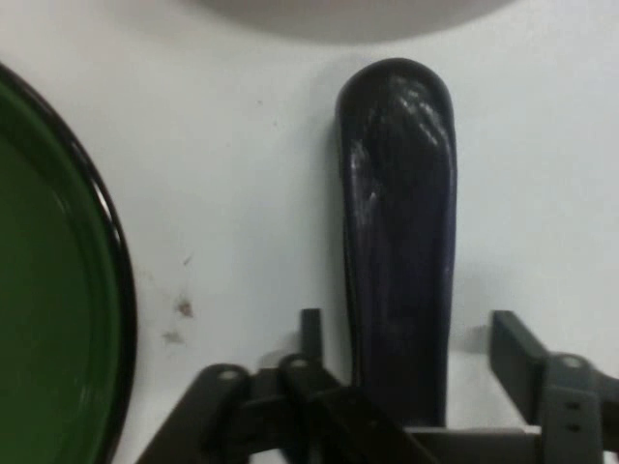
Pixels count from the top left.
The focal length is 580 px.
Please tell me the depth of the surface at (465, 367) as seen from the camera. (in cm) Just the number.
21.5

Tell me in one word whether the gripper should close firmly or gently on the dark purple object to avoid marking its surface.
Gently

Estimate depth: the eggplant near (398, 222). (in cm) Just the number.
18.8

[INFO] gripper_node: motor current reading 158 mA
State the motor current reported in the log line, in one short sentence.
The motor current reading is 158 mA.

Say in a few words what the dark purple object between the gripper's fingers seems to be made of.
smooth, shiny plastic

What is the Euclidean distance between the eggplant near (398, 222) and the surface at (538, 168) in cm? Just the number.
6.7

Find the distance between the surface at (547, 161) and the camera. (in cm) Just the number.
21.9

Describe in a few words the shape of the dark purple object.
long with a rounded end

